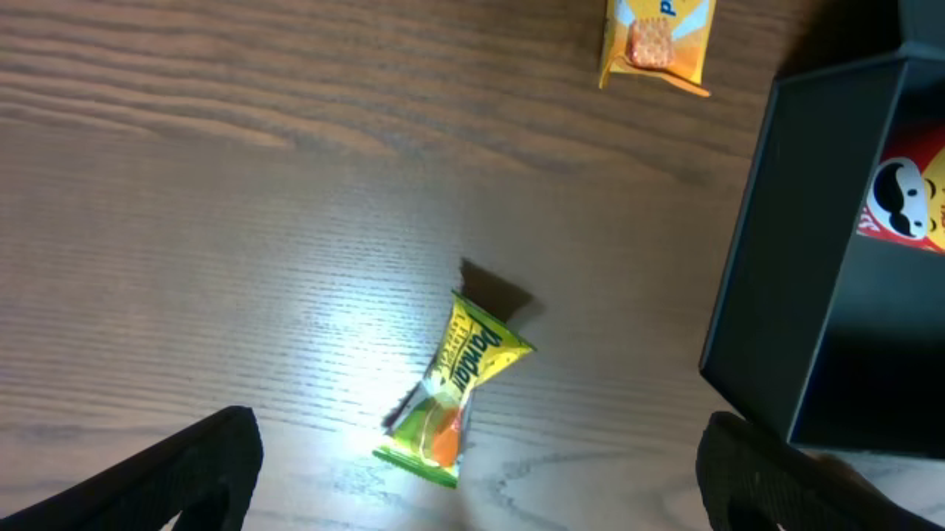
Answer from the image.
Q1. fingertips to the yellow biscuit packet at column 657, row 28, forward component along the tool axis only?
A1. 19.0 cm

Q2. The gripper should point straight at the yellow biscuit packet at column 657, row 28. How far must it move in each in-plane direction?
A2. right by 8.9 cm; up by 7.4 cm

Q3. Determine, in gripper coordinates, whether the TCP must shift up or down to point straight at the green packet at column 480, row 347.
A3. down

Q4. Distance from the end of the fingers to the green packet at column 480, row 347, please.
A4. 16.8 cm

